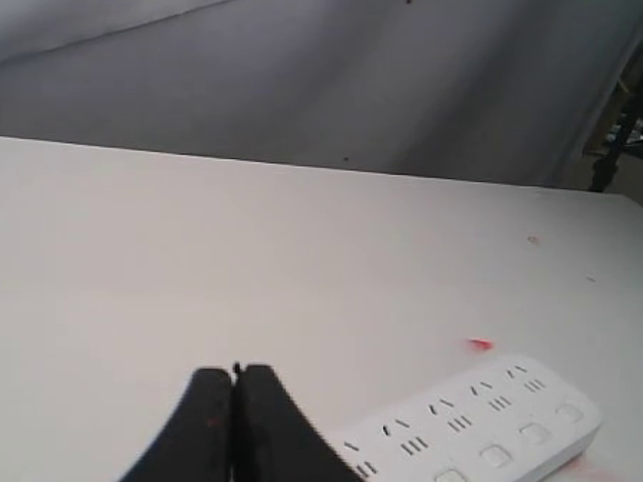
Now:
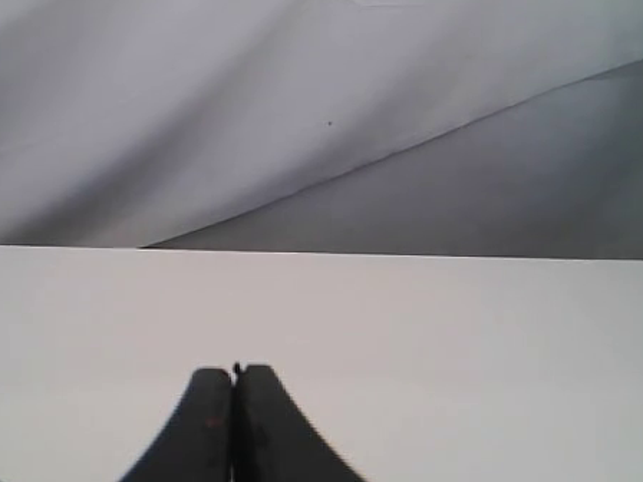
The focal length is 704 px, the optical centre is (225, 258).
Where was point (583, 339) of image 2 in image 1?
[268, 243]
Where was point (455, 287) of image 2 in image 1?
[157, 185]
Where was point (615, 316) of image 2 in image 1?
[298, 221]
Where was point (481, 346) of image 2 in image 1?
[174, 249]
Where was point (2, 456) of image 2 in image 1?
out of view
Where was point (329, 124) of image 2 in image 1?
out of view
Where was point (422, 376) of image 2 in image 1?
[110, 281]
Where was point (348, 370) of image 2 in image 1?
[29, 275]
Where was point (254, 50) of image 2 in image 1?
out of view
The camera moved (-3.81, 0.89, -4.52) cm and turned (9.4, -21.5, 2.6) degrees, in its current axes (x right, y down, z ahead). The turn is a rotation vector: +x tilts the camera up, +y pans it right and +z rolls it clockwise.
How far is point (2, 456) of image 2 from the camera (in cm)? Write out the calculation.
Same point in image 1: out of view, so can't triangulate
Depth ≈ 42.5 cm
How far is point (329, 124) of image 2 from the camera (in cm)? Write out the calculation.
Same point in image 1: out of view, so can't triangulate
Depth ≈ 91.6 cm
